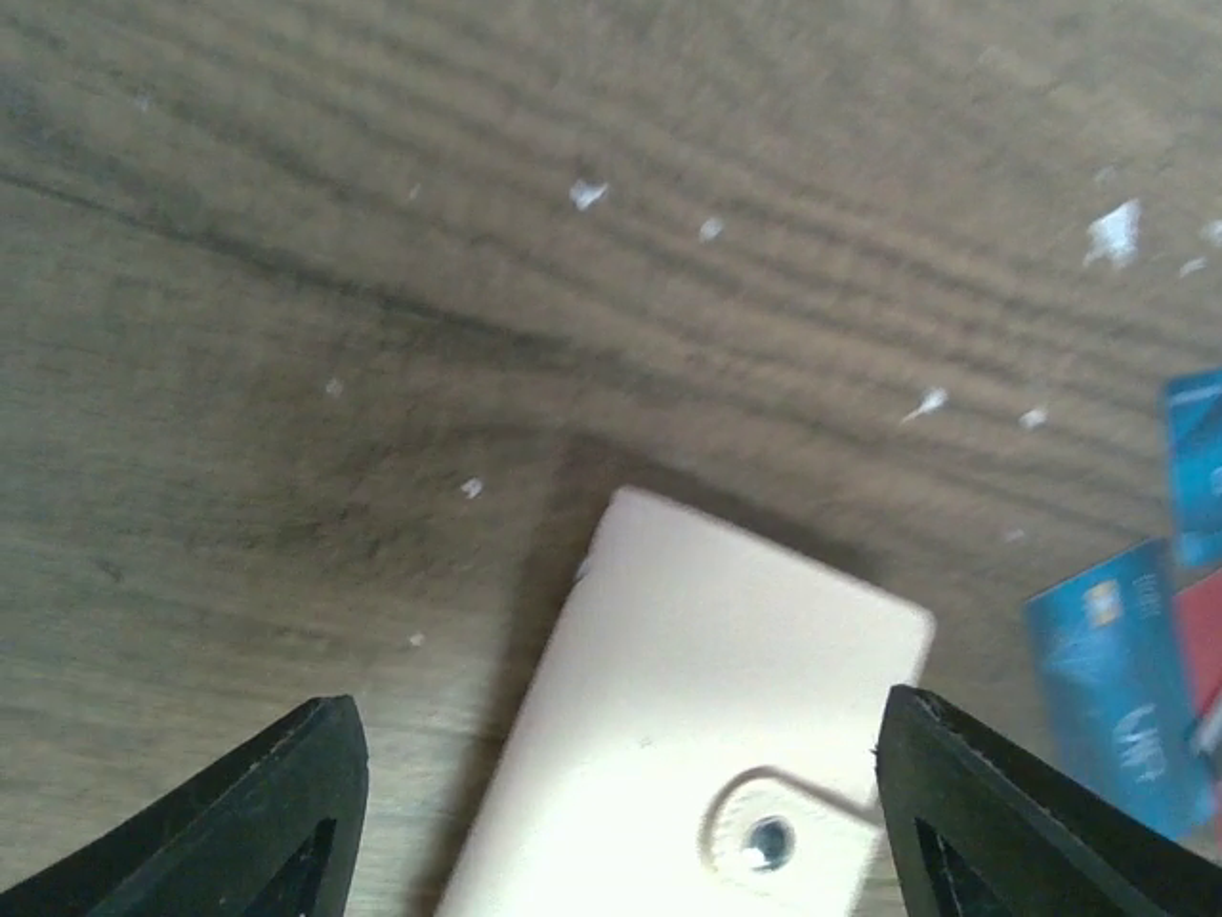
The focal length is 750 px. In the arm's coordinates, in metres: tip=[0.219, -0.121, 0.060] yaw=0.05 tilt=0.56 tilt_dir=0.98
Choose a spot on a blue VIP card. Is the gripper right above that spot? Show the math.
Blue VIP card: at (1194, 396)
Going straight down, the gripper lands at: (541, 660)
Error right in the picture: about 0.193 m
Error up in the picture: about 0.054 m
Picture right, in the arm's axes = (cos(yaw), sin(yaw)) = (cos(0.05), sin(0.05)) = (0.999, 0.050)
Picture up, in the arm's axes = (-sin(yaw), cos(yaw)) = (-0.050, 0.999)
Move = error right * picture right + error up * picture up = 0.193 * (0.999, 0.050) + 0.054 * (-0.050, 0.999) = (0.190, 0.064) m
New position = tip + move = (0.219, -0.121) + (0.190, 0.064) = (0.409, -0.057) m
Distance to move = sqrt(0.190^2 + 0.064^2) = 0.200 m
Lined up (within 0.02 m)? 0.200 >= 0.02, so no
